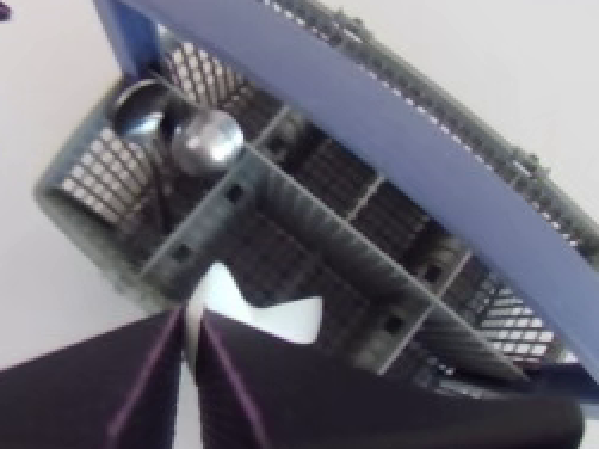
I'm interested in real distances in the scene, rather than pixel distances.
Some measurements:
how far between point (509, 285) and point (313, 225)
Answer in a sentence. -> Point (313, 225) lies at a distance from point (509, 285) of about 5.1 in.
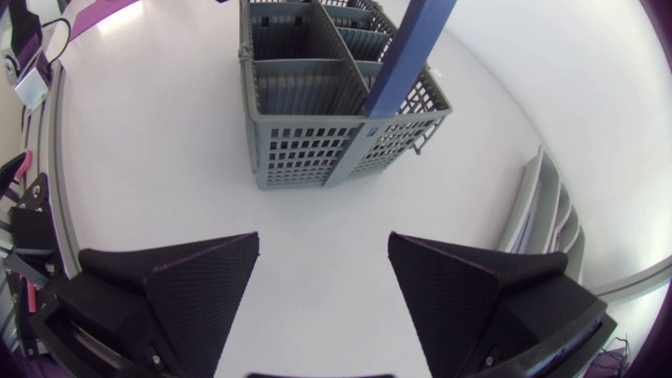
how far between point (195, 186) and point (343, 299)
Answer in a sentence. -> Point (343, 299) lies at a distance from point (195, 186) of about 7.0 in.
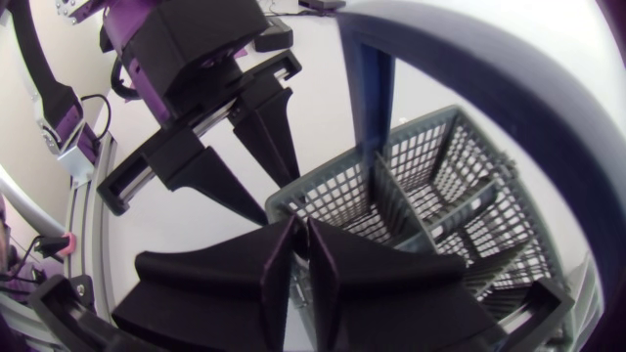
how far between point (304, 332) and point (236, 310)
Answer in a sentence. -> Point (236, 310) lies at a distance from point (304, 332) of about 7.3 in.
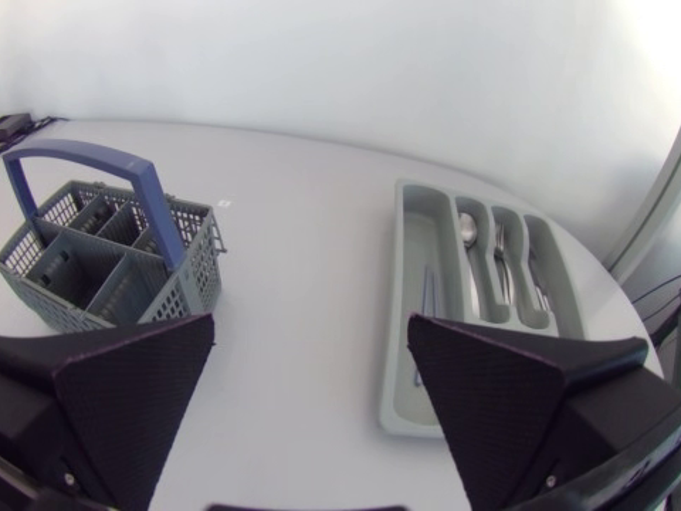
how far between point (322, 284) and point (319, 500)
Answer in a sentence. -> Point (319, 500) lies at a distance from point (322, 284) of about 9.7 in.
